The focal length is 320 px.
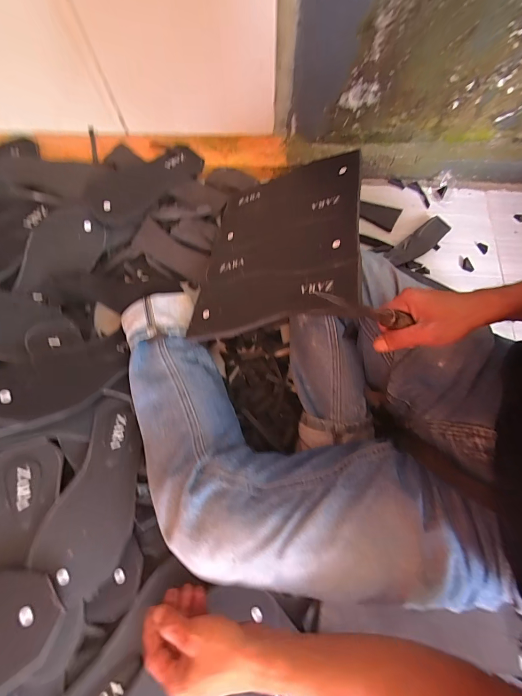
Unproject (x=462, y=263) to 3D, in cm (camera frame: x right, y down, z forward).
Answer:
(39.0, -16.4, 62.6)

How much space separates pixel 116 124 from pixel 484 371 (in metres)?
0.802

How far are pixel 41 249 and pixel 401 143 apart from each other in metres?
0.713

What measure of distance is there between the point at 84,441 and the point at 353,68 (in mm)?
732

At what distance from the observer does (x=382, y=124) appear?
62.9cm

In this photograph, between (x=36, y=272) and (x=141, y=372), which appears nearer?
(x=141, y=372)

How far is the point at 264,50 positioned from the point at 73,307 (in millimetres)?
749

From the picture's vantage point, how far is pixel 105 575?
39.8 cm

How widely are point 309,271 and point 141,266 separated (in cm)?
34.6

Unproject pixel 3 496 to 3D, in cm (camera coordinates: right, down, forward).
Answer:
(-31.9, 18.3, 39.9)

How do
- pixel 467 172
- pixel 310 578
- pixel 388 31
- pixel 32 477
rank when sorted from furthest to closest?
pixel 467 172 → pixel 388 31 → pixel 32 477 → pixel 310 578

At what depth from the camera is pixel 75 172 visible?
614mm

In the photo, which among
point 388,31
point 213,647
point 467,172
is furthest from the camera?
point 467,172

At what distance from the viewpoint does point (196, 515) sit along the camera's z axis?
327 mm

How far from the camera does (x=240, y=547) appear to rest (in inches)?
12.09

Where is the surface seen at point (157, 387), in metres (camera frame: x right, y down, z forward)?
(-0.144, 0.055, 0.451)

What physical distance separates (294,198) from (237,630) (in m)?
0.570

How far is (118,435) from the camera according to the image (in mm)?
468

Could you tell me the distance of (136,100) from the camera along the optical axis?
0.960m

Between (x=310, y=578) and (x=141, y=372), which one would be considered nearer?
(x=310, y=578)

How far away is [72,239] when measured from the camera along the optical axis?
569 mm

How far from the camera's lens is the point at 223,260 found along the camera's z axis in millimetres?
538

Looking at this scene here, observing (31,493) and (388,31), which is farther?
(388,31)
